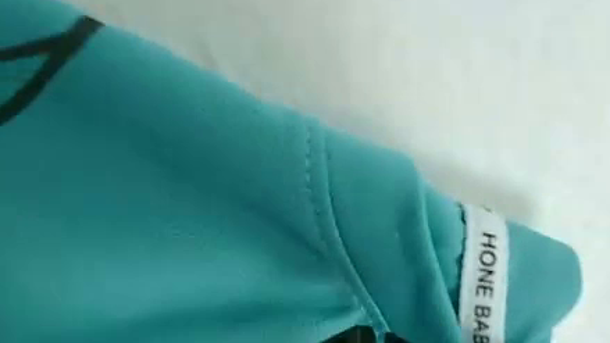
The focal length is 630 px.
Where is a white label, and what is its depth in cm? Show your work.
Pixel: (481, 290)
Endpoints: (460, 290), (508, 292)
Apparent size = sqrt((508 - 460)^2 + (292 - 290)^2) = 48 px
Physical size: about 1.1 cm
Depth = focal length * physical size / apparent size = 630 * 1.1 / 48 = 14.4 cm
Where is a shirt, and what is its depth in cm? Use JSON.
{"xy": [160, 246], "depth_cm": 14.3}
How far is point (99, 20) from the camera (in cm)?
14.4
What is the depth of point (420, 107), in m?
0.154
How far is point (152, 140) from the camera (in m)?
0.137
